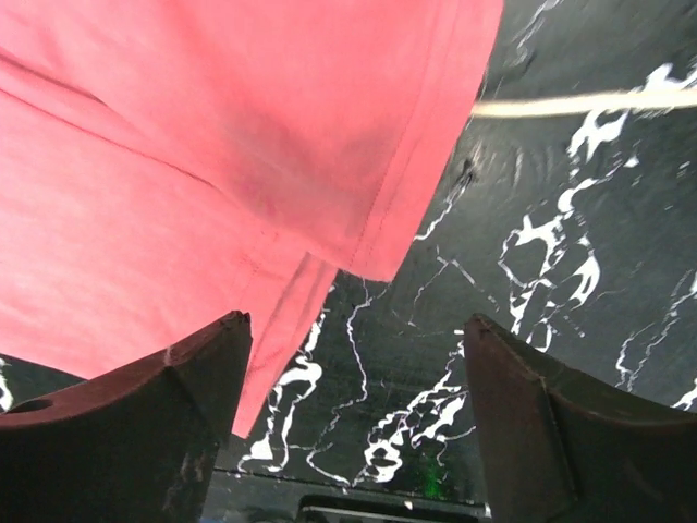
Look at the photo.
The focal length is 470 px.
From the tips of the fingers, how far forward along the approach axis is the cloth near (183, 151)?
0.064 m.
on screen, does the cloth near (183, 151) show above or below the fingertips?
Above.
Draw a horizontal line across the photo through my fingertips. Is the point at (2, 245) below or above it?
Above.
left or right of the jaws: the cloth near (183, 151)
Left.
